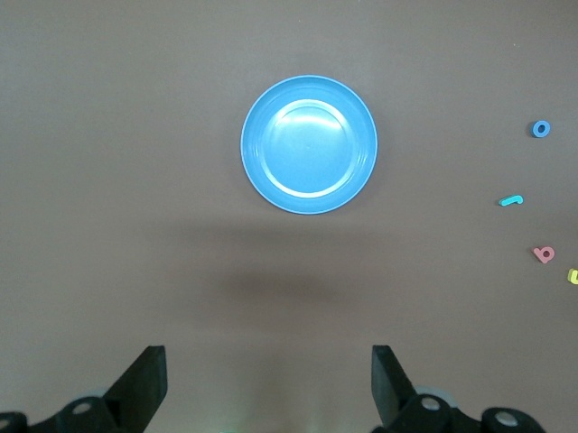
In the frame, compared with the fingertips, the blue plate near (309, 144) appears higher.
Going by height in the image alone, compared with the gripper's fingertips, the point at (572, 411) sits lower.
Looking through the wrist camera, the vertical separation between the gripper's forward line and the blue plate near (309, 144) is 0.14 meters up.
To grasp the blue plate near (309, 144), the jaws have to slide right.
